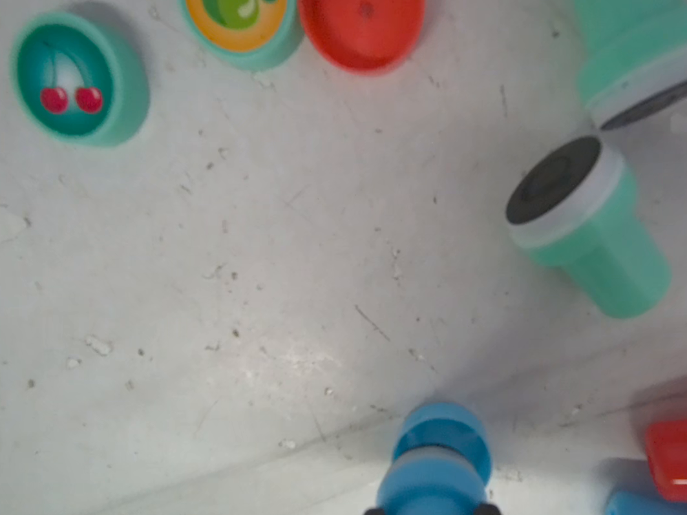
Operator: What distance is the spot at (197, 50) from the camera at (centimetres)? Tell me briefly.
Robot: 11.3cm, roughly.
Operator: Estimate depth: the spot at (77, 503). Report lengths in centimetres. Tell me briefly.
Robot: 14.6cm.
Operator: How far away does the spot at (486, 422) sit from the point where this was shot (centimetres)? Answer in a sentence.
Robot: The depth is 11.2cm.
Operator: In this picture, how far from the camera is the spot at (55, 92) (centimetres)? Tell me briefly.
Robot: Approximately 11.4cm.
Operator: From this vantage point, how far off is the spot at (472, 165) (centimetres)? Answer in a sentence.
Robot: I'd say 10.2cm.
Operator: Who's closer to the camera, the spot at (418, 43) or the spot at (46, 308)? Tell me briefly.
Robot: Going with the spot at (418, 43).
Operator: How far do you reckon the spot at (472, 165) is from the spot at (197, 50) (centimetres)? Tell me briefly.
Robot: About 6.9cm, straight-line.
